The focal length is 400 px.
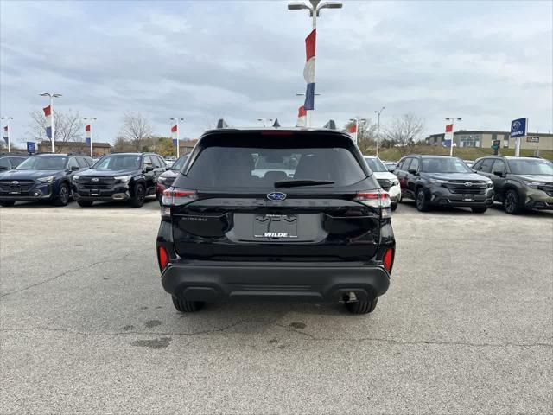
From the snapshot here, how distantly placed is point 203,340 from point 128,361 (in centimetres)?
65

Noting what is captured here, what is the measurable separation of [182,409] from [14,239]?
22.5 ft

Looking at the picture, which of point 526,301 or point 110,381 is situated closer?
point 110,381

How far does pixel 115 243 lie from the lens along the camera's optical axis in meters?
7.43

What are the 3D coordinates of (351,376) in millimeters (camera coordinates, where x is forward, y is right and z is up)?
(2951, 552, -1247)

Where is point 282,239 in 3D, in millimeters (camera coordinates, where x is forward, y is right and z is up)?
(3055, 43, -247)

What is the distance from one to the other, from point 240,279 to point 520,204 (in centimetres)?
1158

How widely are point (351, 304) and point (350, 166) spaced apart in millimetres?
1535

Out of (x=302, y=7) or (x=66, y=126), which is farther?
(x=66, y=126)

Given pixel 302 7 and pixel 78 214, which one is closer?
pixel 78 214

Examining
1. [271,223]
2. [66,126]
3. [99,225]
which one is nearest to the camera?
[271,223]

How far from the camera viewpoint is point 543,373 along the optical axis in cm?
299

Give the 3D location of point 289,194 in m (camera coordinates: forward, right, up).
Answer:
(3.03, 0.10, 0.10)

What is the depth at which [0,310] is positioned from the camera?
13.6ft

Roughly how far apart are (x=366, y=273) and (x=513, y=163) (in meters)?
12.2

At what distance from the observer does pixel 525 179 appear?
11836 millimetres

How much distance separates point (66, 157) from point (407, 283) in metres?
13.3

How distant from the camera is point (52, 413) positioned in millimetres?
2488

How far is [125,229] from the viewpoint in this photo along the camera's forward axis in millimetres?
8953

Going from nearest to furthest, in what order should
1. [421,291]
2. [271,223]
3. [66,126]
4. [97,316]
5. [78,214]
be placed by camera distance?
1. [271,223]
2. [97,316]
3. [421,291]
4. [78,214]
5. [66,126]

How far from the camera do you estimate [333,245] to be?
307 centimetres

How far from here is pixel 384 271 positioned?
318 cm

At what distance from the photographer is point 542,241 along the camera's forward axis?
8.12 m
